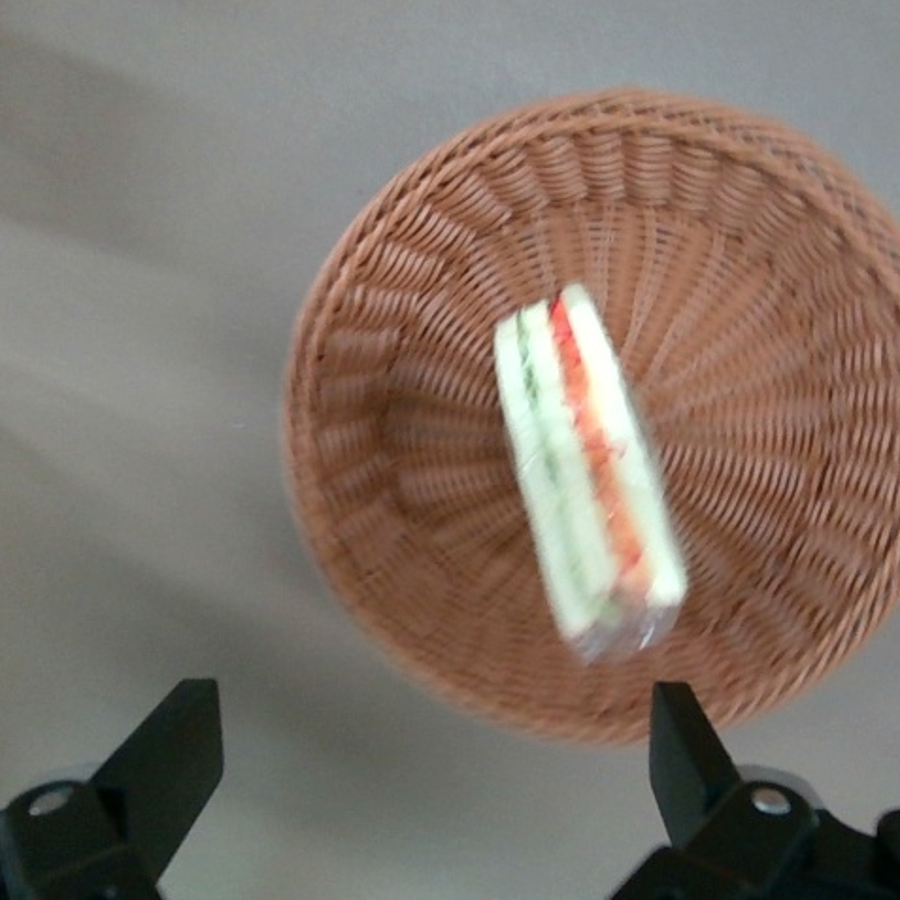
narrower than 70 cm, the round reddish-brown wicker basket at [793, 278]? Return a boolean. true
